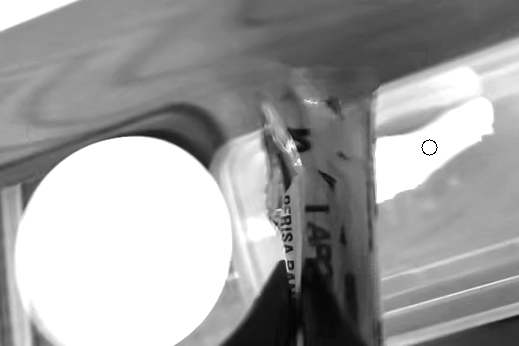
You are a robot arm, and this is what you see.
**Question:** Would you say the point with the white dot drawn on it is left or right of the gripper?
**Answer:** Right.

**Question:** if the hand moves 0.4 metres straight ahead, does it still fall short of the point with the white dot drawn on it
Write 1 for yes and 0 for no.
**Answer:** 0

